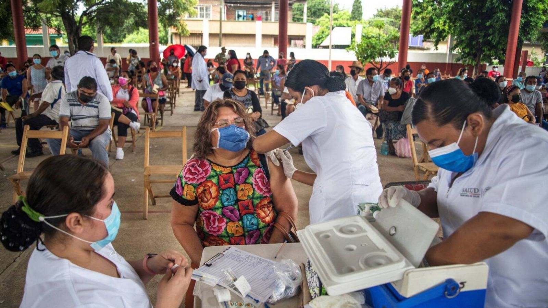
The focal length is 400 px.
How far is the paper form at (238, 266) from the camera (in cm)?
163.7
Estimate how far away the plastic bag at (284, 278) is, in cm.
155.4
